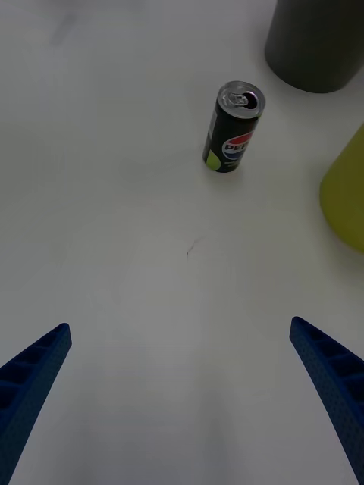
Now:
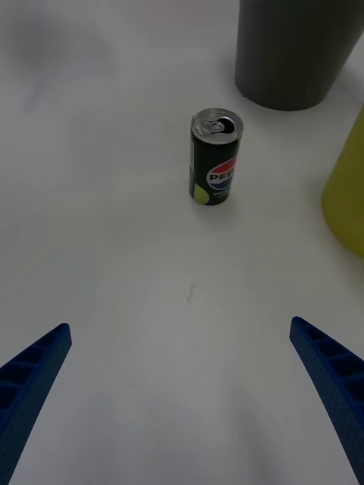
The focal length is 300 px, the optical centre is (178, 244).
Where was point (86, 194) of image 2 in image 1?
[106, 142]
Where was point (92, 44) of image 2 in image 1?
out of view
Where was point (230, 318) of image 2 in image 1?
[221, 275]
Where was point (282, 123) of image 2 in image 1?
[301, 103]
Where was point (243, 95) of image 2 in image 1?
[270, 68]
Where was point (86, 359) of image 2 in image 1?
[93, 290]
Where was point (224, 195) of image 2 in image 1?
[234, 165]
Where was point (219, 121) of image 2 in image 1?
[244, 95]
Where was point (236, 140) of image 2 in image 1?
[257, 117]
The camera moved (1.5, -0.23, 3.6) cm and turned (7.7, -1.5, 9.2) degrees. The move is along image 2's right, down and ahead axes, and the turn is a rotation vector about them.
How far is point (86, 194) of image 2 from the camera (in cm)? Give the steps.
Same point in image 1: (106, 142)
Lens distortion: small
With the camera's turn undone = (106, 142) rotated by (-7.7, 1.5, -9.2) degrees = (105, 197)
Shift in x = 105 - 86 = 19 px
Pixels from centre = 105 - 178 = -73 px
Depth = (focal length × move right - pixels from centre × move ahead) / shift = (300 × 1.5 - (-73) × 3.6) / 19 = (450 - (-262.8)) / 19 = 712.8 / 19 = 37.5 cm
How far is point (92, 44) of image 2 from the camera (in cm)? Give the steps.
Same point in image 1: out of view, so can't triangulate
Depth by eye ≈ 53.7 cm
